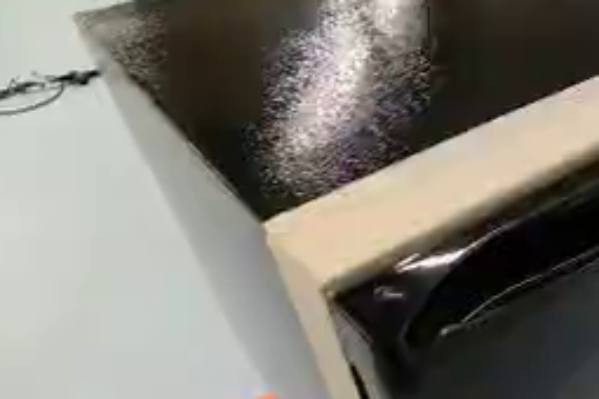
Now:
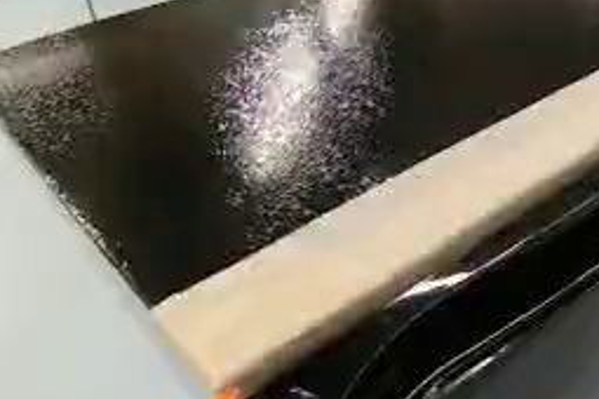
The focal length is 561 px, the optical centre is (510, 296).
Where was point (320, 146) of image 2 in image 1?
[395, 104]
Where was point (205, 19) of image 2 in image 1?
out of view
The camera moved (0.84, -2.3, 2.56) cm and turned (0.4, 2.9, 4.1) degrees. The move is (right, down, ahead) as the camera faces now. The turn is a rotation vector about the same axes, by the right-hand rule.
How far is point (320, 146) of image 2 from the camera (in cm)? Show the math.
In image 1: (395, 104)
Lens distortion: small
Corrected for the turn = (395, 104) rotated by (-0.4, -2.9, -4.1) degrees = (352, 116)
Disparity in x = 352 - 320 = 32 px
Pixels from centre = 352 - 510 = -158 px
Depth = (focal length * move right - pixels from centre * move ahead) / disparity = (561 * 0.84 - (-158) * 2.56) / 32 = (471.24 - (-404.48)) / 32 = 875.72 / 32 = 27.4 cm
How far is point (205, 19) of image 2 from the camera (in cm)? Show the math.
In image 1: out of view, so can't triangulate
Estimated depth: about 40.8 cm
